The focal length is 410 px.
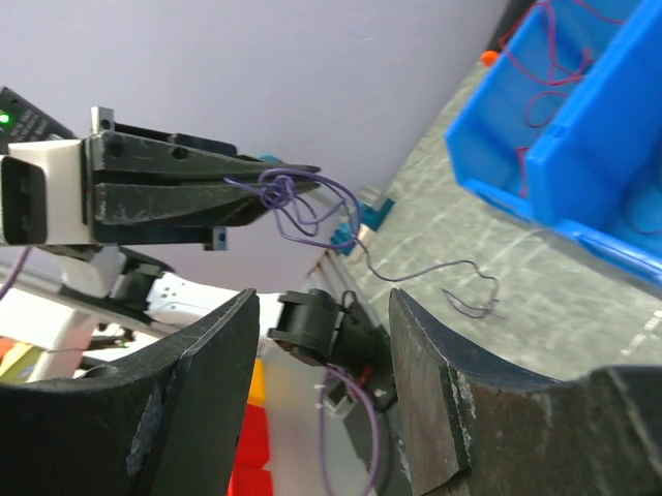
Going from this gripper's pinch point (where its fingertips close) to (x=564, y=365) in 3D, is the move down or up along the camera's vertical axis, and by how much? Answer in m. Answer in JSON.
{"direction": "down", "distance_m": 0.089}

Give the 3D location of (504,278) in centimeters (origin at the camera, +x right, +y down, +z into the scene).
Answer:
(18.7, 3.7, 46.0)

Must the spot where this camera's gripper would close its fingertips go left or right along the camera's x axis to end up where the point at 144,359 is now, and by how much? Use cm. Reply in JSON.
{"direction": "left", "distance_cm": 3.4}

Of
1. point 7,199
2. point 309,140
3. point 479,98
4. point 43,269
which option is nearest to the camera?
point 7,199

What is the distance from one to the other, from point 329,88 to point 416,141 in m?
0.20

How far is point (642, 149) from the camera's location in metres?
0.37

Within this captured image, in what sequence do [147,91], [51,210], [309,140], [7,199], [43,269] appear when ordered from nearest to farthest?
[7,199]
[51,210]
[43,269]
[147,91]
[309,140]

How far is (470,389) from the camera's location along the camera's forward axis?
0.200 feet

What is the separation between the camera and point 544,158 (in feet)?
1.13

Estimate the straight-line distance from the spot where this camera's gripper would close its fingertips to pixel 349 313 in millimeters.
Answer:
483

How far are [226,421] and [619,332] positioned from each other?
35.7cm

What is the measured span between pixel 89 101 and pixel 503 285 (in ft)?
2.12

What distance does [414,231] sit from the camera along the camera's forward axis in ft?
2.09

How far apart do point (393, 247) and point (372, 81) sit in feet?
1.00

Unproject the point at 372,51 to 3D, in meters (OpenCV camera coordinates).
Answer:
(0.058, -0.339, 0.703)

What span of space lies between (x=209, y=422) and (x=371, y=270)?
0.58 m

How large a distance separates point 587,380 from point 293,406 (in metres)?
0.70

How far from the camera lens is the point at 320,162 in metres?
0.75

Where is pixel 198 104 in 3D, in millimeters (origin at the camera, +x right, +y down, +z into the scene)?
(-230, -230, 658)

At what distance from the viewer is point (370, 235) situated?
0.73 meters

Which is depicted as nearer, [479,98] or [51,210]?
[51,210]

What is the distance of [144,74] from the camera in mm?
621

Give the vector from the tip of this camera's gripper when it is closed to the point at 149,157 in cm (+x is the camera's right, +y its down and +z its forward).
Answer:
(-10.1, -6.8, 7.7)

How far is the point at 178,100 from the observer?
647 millimetres

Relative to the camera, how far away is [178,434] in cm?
7.4

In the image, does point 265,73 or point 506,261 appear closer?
point 506,261
